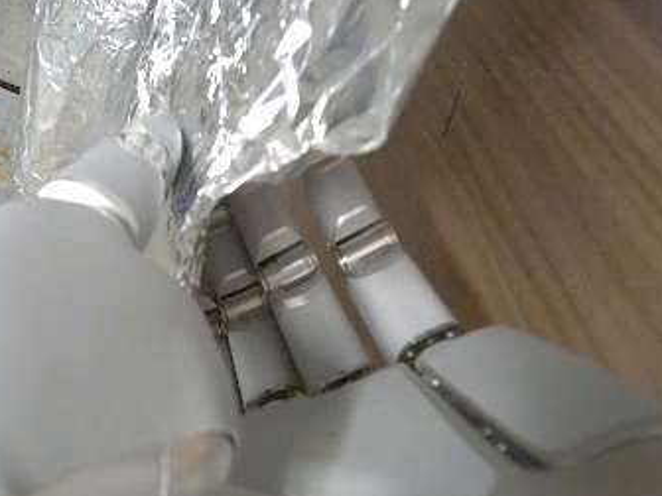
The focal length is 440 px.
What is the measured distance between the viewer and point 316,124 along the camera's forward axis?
0.094 m

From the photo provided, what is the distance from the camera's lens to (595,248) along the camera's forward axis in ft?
0.607

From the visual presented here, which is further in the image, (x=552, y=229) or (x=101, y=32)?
(x=552, y=229)

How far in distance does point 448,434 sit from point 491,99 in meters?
0.199

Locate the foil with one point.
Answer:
(231, 46)

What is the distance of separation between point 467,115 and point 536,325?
0.338 ft

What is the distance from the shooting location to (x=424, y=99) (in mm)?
267

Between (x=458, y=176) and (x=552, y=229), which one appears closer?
(x=552, y=229)

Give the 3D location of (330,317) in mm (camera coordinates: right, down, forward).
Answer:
(-1, 16, 108)

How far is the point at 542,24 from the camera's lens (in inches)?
9.16

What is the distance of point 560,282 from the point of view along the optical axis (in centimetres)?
18.8

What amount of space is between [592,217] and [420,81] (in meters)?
0.121

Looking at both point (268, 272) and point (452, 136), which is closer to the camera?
point (268, 272)

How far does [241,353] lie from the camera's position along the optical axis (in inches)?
4.22

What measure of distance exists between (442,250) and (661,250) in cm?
7.5

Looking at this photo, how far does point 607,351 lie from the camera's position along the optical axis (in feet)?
0.559

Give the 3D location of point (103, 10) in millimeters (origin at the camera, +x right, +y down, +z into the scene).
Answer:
(-68, -65, 124)

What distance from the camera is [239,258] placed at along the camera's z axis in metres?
0.116
